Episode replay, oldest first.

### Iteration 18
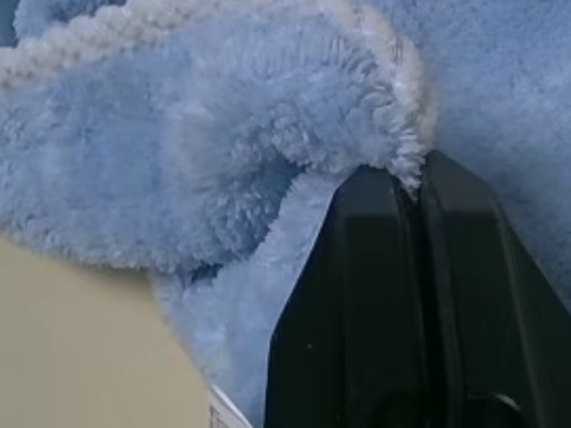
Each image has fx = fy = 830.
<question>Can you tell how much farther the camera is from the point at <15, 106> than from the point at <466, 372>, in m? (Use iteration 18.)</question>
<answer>0.074</answer>
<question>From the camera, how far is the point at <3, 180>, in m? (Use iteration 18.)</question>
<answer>0.164</answer>

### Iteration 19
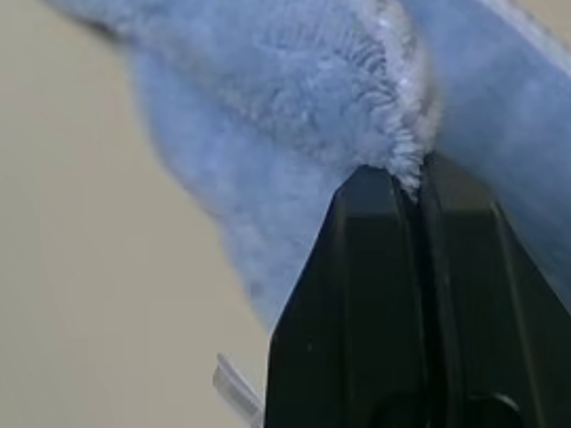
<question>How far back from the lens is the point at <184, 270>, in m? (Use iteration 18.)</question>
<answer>0.159</answer>
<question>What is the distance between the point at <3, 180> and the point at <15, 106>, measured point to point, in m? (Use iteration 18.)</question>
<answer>0.015</answer>
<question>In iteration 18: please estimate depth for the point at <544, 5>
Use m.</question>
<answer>0.167</answer>
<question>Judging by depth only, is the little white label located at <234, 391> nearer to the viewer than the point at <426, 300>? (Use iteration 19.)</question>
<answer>no</answer>
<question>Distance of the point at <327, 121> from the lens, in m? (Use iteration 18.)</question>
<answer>0.131</answer>
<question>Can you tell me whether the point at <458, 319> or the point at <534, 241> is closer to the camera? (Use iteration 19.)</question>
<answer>point at <458, 319></answer>
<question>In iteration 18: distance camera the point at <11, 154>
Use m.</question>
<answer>0.162</answer>
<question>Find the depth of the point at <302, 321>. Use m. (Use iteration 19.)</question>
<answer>0.094</answer>
